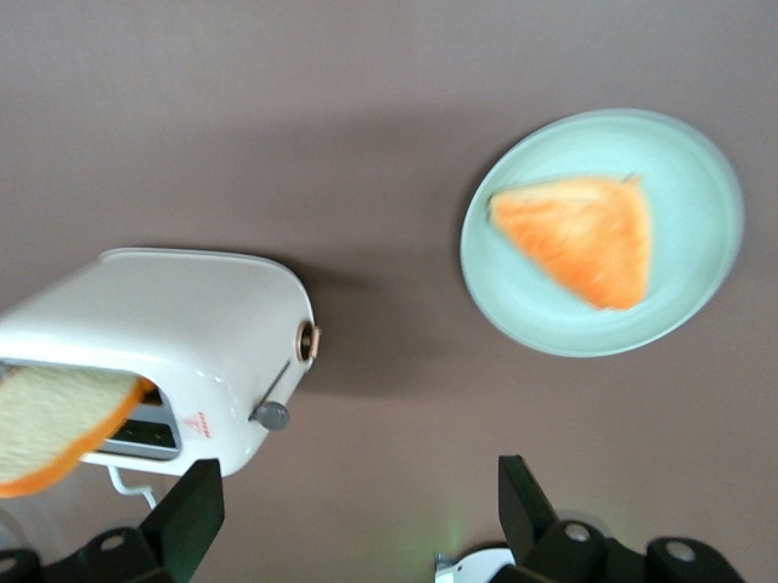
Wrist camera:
> From the wrist camera view, is the bread seen at (x=581, y=227) on the gripper's left side?
Nope.
> Where does the toaster seen at (x=216, y=327) sit laterally compared with the fingertips? Measure in cm.
12.0 left
> How far in front of the end effector tip, along its axis, is the toaster seen at (x=216, y=327)? Measure in cm. Digits only.
18.6
> Depth estimate for the bread seen at (x=581, y=227), please. Measure in cm. Digits only.
33.4
